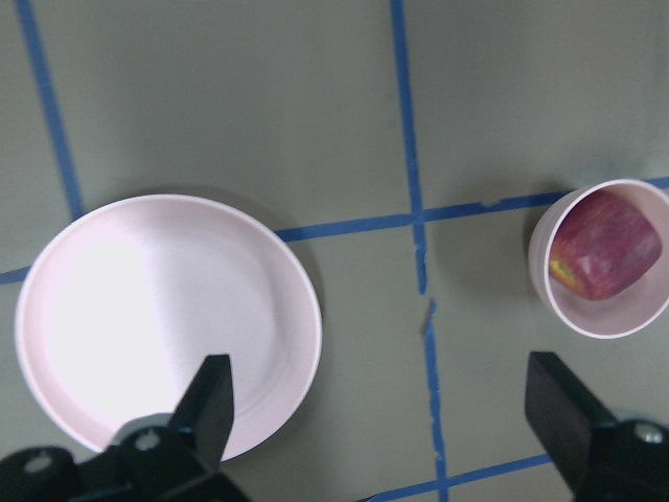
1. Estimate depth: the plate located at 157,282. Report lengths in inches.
Looks like 13.4 inches.
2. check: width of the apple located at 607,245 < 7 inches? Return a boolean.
true
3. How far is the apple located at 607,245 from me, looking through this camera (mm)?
347 millimeters.
